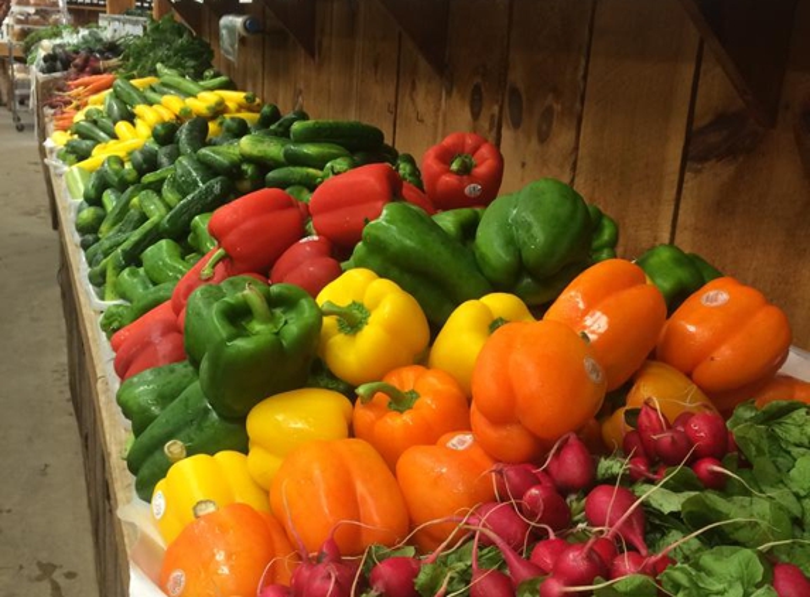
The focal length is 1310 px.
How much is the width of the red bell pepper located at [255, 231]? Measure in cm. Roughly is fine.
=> approximately 7 centimetres
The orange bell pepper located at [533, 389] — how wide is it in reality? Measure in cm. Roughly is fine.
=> approximately 8 centimetres
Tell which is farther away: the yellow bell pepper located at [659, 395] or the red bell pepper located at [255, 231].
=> the red bell pepper
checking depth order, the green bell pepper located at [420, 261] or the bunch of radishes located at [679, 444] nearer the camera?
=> the bunch of radishes
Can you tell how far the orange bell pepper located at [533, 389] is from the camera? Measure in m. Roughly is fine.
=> approximately 0.87 metres
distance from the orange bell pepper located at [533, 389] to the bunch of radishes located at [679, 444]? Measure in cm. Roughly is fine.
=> approximately 10 centimetres
